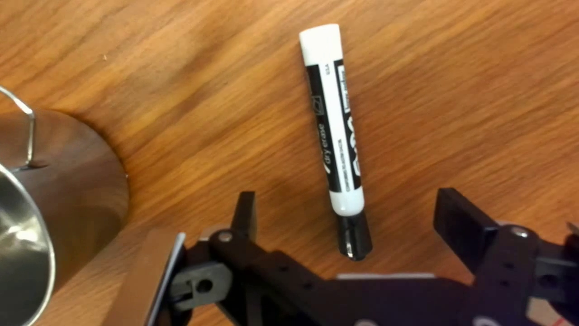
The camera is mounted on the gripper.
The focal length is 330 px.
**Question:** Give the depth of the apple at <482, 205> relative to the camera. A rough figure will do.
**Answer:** No apple visible

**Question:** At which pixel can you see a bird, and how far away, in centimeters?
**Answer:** No bird in view

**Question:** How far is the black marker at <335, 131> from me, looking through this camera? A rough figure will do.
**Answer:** About 17 cm

